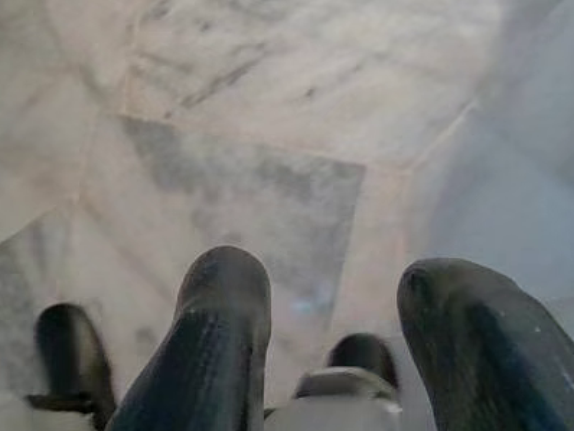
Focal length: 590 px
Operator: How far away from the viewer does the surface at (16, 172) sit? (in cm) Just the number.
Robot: 68.4
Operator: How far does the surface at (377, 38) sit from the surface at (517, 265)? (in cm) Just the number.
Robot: 27.9
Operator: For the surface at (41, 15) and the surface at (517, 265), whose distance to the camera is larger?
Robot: surface at (41, 15)
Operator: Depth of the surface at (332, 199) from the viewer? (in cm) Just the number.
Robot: 63.0
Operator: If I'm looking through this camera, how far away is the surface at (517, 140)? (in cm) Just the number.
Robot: 60.7
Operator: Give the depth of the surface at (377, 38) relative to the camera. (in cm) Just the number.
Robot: 63.2
